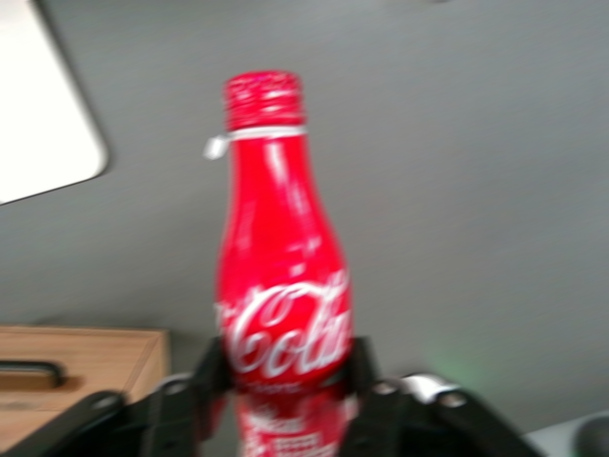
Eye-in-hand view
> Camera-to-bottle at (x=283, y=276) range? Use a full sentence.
The bottle at (x=283, y=276) has a depth from the camera of 119 mm.
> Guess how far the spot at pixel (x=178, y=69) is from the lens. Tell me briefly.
The depth of the spot at pixel (x=178, y=69) is 478 mm.
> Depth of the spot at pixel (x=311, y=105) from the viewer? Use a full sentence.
The estimated depth of the spot at pixel (x=311, y=105) from the camera is 511 mm.
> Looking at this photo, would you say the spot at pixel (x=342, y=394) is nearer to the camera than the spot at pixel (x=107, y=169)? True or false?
true
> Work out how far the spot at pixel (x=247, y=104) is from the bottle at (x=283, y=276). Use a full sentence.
The estimated distance from the bottle at (x=283, y=276) to the spot at pixel (x=247, y=104) is 57 mm.
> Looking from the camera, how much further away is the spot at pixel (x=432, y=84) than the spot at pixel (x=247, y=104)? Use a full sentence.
The depth offset of the spot at pixel (x=432, y=84) relative to the spot at pixel (x=247, y=104) is 401 mm.
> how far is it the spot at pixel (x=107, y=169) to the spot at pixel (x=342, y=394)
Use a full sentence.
distance from the spot at pixel (x=107, y=169) to the spot at pixel (x=342, y=394) is roughly 499 mm
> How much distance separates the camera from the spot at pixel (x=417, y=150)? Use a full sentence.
The distance between the lens and the spot at pixel (x=417, y=150) is 549 mm.
